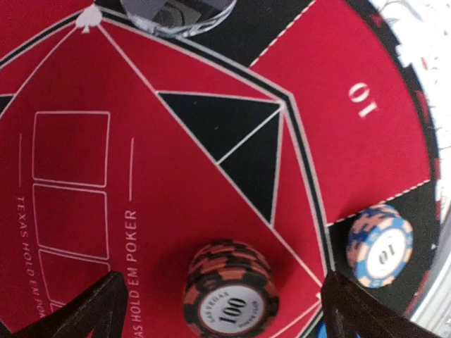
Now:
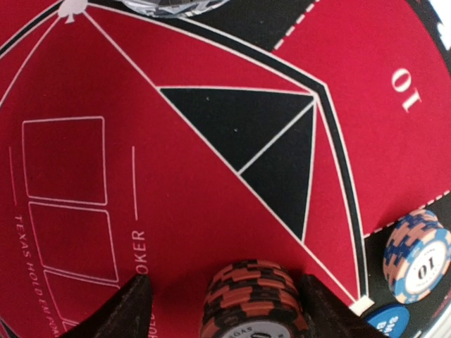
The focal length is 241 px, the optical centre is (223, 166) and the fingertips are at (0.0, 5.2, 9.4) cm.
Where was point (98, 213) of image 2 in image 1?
[96, 194]
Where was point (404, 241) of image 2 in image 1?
[363, 228]
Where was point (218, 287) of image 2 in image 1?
[198, 260]
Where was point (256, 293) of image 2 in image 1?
[231, 261]
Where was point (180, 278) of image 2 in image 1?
[164, 254]
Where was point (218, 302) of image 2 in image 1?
[199, 270]
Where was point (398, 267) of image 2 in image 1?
[358, 250]
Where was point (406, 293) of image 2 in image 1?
[369, 277]
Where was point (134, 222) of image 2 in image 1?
[128, 203]
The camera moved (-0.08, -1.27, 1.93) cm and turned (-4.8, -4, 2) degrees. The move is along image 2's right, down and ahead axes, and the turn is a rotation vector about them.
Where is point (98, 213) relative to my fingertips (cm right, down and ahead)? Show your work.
Match in image 1: (96, 194)
Lens distortion: large, but it mostly cancels out here
Without the rotation = (96, 194) rotated by (4.8, 4, -2) degrees = (118, 177)
Disparity in y = 177 - 213 = -36 px
Pixels from centre = 177 - 166 = 11 px
Depth = (focal length × move down - pixels from centre × move ahead) / disparity = (241 × (-1.27) - 11 × 1.93) / (-36) = (-306.07 - 21.23) / (-36) = -327.3 / (-36) = 9.1 cm
Right of the camera ≈ -5.3 cm
Down from the camera ≈ 2.0 cm
Offset = (right, down, depth) - fingertips = (-5.3, 2.0, 9.1) - (0.0, 5.2, 9.4) = (-5.3, -3.2, -0.3) cm
If I closed now, would that point be between the fingertips? no
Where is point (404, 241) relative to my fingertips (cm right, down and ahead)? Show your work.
Match in image 1: (363, 228)
Lens distortion: too large to triangulate
Estimated depth ≈ 8.1 cm
Right of the camera ≈ 7.8 cm
Down from the camera ≈ 3.3 cm
Offset = (right, down, depth) - fingertips = (7.8, 3.3, 8.1) - (0.0, 5.2, 9.4) = (7.8, -1.9, -1.3) cm
If I closed now, would that point be between the fingertips? no
